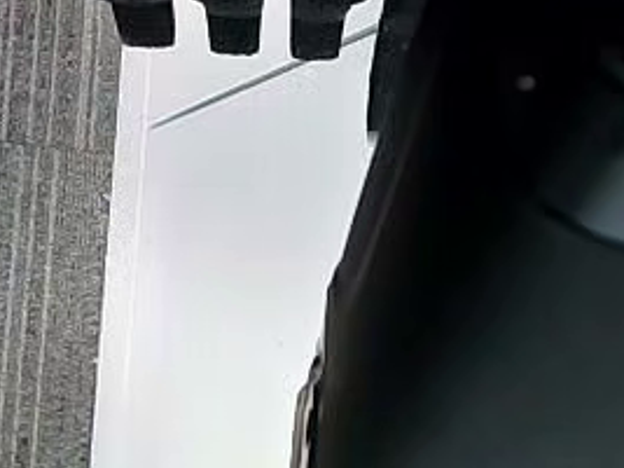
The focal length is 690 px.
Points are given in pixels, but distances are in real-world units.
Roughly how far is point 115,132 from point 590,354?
58.9 cm

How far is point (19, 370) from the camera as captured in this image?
0.578 meters

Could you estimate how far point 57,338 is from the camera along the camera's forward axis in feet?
1.936

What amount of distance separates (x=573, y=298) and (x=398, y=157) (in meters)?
0.016

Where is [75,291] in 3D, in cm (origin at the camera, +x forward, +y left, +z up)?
(59.4, 20.0, -4.8)

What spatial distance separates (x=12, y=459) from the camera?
57.9cm

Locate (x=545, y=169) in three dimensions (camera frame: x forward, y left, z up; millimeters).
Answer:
(44, -15, 4)

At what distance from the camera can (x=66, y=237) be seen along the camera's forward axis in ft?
1.933

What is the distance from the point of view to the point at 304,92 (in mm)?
299

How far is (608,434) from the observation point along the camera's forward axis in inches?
2.46

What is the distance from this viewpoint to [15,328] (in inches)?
22.62

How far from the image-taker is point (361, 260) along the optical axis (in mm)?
61

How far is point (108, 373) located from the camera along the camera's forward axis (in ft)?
1.883

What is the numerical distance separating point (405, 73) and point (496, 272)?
17mm

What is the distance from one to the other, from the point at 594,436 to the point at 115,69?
594 mm

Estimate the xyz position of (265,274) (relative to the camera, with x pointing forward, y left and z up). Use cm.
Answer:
(32.6, 2.1, -1.8)
